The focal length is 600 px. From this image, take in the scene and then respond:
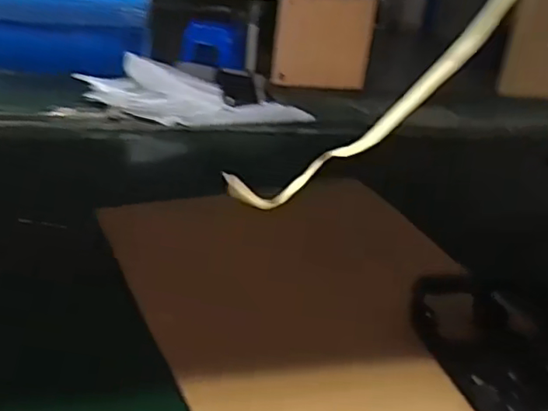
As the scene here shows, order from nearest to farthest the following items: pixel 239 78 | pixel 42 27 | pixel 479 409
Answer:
pixel 479 409 → pixel 239 78 → pixel 42 27

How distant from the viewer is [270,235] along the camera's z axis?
0.728m

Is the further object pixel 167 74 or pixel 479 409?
pixel 167 74

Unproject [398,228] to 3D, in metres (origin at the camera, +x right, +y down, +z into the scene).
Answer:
(0.156, 0.029, 0.751)

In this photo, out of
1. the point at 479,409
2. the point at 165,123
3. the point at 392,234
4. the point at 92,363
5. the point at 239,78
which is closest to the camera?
the point at 479,409

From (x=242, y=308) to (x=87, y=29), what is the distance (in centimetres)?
140.7

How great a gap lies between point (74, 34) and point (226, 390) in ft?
5.110

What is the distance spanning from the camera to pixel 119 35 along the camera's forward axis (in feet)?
6.183

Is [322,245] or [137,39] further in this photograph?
[137,39]

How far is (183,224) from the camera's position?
711mm

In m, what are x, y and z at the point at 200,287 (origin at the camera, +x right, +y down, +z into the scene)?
(-0.088, 0.097, 0.713)

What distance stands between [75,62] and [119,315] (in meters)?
1.375

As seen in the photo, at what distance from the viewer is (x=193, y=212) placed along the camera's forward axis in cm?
71.4

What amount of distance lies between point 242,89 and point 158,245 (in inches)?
26.26

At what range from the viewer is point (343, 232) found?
0.723 meters

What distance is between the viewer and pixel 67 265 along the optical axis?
27.03 inches

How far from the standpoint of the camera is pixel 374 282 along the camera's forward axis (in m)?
0.714

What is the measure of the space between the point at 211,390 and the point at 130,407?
6.56 inches

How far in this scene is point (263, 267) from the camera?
0.725 m

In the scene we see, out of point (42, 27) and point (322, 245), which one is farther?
point (42, 27)

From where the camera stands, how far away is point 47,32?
5.924ft

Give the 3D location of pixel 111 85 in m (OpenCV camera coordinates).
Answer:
(-0.305, -0.226, 1.127)

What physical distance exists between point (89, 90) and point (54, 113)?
10.1 centimetres
